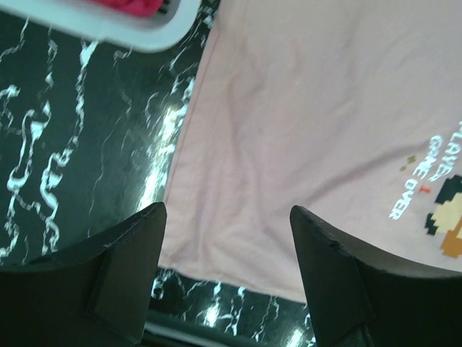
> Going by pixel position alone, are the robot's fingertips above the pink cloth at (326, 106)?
No.
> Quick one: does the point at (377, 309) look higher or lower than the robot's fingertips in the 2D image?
Lower.
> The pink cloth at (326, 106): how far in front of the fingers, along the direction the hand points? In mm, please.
About 186 mm.
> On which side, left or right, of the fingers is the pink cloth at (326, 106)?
Right.
